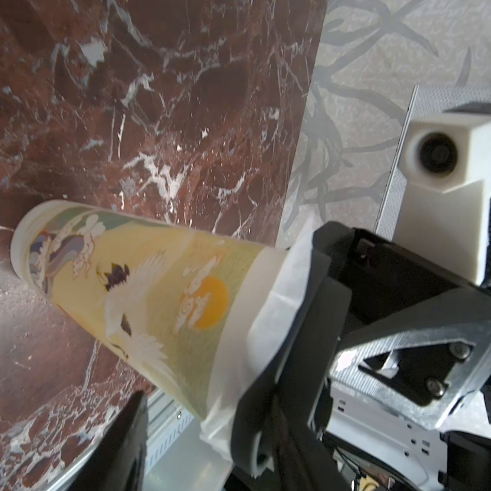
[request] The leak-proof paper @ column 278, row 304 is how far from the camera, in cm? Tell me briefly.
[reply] 9.6cm, roughly.
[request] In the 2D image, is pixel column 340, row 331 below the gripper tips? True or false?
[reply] False.
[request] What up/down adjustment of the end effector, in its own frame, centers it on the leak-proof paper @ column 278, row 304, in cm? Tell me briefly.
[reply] Around 2.7cm up, I think.
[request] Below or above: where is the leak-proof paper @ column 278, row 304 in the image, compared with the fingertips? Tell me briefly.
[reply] The leak-proof paper @ column 278, row 304 appears above the fingertips in the image.
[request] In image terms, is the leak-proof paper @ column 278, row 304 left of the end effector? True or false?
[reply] False.
